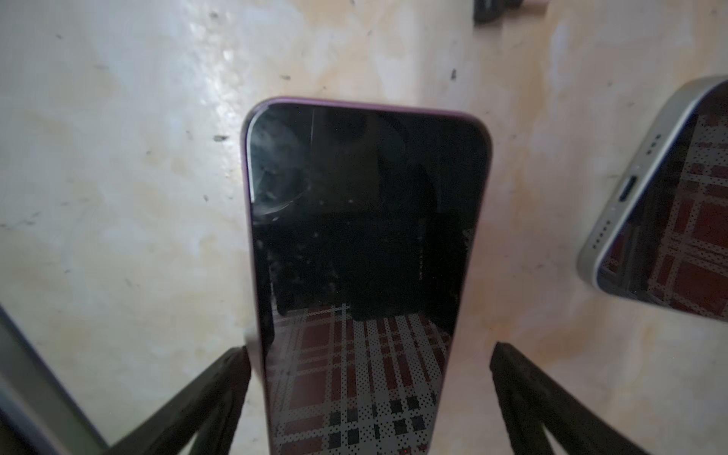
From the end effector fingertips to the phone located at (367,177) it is 0.066 meters.
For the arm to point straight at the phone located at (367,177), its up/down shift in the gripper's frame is 0.064 meters up.
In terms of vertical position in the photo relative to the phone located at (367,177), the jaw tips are further down.
